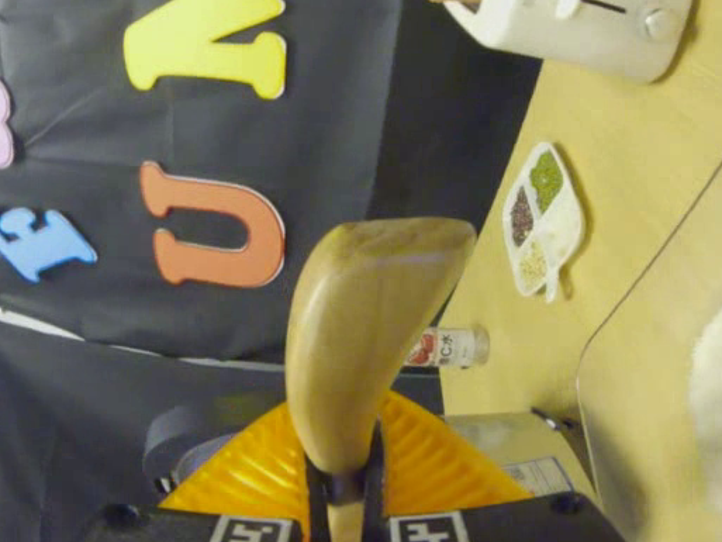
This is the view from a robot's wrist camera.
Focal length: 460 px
How much distance lies between the spice bottle at x=449, y=345 and the spot at x=69, y=503, point to point, in cm? Reply in plain English.
The distance of the spice bottle at x=449, y=345 from the spot at x=69, y=503 is about 95.4 cm.
How far does the spot at x=69, y=503 lie from the point of view of this shot, in cm? Reply in plain English.
The camera's distance to the spot at x=69, y=503 comes out to 75.2 cm.
Give me the range from the camera to the spot at x=141, y=28. (in cm) Reply in plain English.
Seen from the camera, the spot at x=141, y=28 lies at a depth of 53.4 cm.
How far into the scene is the spoon at x=361, y=334, counting from the camera, in cm? Reply in plain English.
In camera coordinates, the spoon at x=361, y=334 has a depth of 8.2 cm.
